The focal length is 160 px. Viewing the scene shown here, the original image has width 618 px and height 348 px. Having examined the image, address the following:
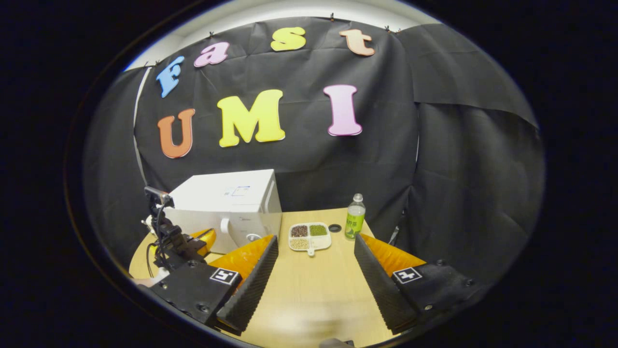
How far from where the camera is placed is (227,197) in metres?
0.43

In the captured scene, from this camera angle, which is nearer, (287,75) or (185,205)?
(185,205)

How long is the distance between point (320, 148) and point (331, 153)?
0.232 ft

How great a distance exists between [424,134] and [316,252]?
2.679 ft

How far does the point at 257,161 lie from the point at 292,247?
0.54m

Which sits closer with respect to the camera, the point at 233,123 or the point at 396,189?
the point at 233,123

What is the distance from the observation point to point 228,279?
60mm

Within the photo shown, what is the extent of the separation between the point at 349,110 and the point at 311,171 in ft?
1.39

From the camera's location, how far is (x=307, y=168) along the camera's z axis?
0.84m

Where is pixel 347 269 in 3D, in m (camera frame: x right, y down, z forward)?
(0.118, 0.337, 0.411)

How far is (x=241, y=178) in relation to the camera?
581mm

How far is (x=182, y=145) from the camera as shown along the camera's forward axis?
67.8 cm

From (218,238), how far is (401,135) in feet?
3.21

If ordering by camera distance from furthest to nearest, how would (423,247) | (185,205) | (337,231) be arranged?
(423,247) > (337,231) > (185,205)

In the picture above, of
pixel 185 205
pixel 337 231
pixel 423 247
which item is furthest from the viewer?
pixel 423 247

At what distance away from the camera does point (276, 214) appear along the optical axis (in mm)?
587

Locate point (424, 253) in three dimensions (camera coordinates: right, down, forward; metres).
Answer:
(0.707, 0.536, 0.661)

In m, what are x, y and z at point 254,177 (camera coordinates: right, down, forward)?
(-0.224, -0.001, 0.581)

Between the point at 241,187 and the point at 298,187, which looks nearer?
the point at 241,187

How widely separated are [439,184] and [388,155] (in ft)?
1.11

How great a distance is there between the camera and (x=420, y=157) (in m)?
0.70

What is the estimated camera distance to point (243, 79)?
62.2 cm

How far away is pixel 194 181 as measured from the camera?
556 millimetres
